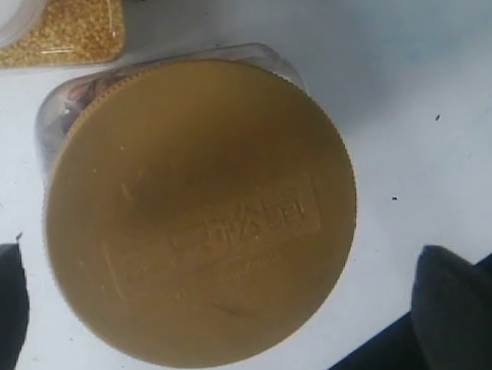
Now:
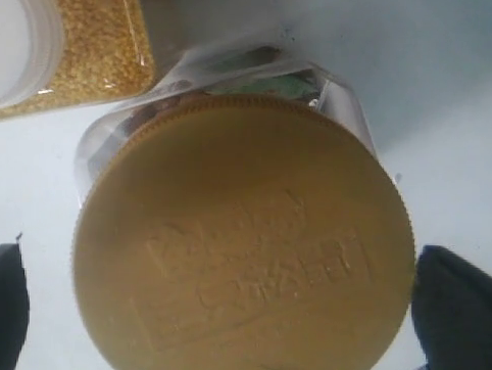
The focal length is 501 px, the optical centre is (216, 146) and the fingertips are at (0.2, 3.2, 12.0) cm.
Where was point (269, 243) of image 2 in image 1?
[236, 188]
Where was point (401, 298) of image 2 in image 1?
[345, 241]
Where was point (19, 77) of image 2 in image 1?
[14, 12]
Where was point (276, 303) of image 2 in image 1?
[239, 245]
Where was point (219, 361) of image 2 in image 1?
[184, 305]
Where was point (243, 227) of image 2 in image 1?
[213, 172]
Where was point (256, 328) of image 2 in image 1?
[220, 271]
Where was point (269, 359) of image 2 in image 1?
[230, 302]
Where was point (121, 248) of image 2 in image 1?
[97, 192]
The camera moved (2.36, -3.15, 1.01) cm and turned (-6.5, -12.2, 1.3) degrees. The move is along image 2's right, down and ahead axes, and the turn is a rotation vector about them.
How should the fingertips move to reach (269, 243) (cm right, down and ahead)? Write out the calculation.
In image 1: (236, 188)
Lens distortion: small
Corrected for the turn = (236, 188) rotated by (6.5, 12.2, -1.3) degrees = (346, 130)
Parallax in y = 130 - 243 = -113 px
Pixels from centre = 130 - 146 = -16 px
Depth = (focal length * move down - pixels from centre * move ahead) / parallax = (501 * (-3.15) - (-16) * 1.01) / (-113) = (-1578.15 - (-16.16)) / (-113) = -1561.99 / (-113) = 13.8 cm
Right of the camera = (x - centre x) * depth / focal length = (269 - 216) * 13.8 / 501 = 1.5 cm
Down from the camera = (y - centre y) * depth / focal length = (243 - 146) * 13.8 / 501 = 2.7 cm
Offset = (right, down, depth) - fingertips = (1.5, 2.7, 13.8) - (0.2, 3.2, 12.0) = (1.3, -0.5, 1.8) cm
Between the fingers? no
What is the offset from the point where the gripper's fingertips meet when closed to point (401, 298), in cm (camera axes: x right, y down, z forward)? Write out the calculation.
In image 1: (345, 241)
Lens distortion: small
Corrected for the turn = (345, 241) rotated by (6.5, 12.2, -1.3) degrees = (466, 184)
Parallax in y = 184 - 298 = -114 px
Pixels from centre = 184 - 146 = 38 px
Depth = (focal length * move down - pixels from centre * move ahead) / parallax = (501 * (-3.15) - 38 * 1.01) / (-114) = (-1578.15 - 38.38) / (-114) = -1616.53 / (-114) = 14.2 cm
Right of the camera = (x - centre x) * depth / focal length = (401 - 216) * 14.2 / 501 = 5.2 cm
Down from the camera = (y - centre y) * depth / focal length = (298 - 146) * 14.2 / 501 = 4.3 cm
Offset = (right, down, depth) - fingertips = (5.2, 4.3, 14.2) - (0.2, 3.2, 12.0) = (5.0, 1.1, 2.2) cm
Between the fingers? no
